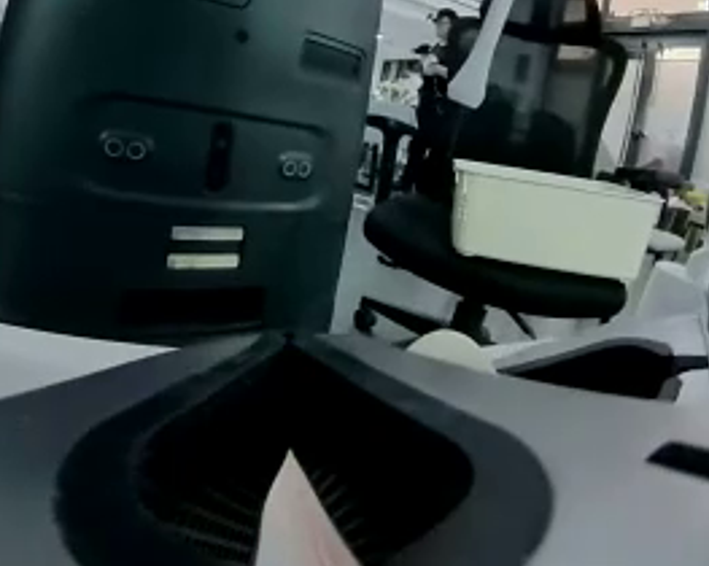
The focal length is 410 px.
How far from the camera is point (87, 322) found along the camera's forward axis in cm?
45.7

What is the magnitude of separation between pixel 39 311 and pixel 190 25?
15.51 inches

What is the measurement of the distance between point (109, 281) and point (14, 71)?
0.890 feet

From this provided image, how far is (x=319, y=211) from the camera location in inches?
23.41

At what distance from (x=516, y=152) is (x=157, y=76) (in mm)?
947

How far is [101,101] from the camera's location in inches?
13.74

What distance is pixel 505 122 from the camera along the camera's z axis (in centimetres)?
103.7

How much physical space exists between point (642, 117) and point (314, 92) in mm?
5606

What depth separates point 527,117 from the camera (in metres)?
1.020

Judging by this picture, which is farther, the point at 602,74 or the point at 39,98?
the point at 602,74

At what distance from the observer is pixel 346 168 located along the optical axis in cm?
60.3

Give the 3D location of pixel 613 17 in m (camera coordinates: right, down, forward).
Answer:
(3.691, -3.219, 4.336)

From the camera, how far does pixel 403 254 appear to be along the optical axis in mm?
755

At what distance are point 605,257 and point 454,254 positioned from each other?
0.254m

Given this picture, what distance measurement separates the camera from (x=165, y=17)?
340 millimetres

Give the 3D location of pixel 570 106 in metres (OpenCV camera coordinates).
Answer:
(0.597, -0.430, 0.979)

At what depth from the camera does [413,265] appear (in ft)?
2.466

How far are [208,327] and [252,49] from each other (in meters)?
0.381

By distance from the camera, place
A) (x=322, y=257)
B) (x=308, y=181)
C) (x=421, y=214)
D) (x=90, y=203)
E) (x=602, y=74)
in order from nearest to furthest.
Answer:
(x=90, y=203) → (x=308, y=181) → (x=322, y=257) → (x=421, y=214) → (x=602, y=74)

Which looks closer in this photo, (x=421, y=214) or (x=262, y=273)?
(x=262, y=273)

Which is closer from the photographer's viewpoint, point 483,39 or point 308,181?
point 483,39

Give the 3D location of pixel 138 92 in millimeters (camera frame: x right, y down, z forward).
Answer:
(-235, -196, 366)

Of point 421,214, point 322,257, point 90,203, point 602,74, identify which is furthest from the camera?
point 602,74
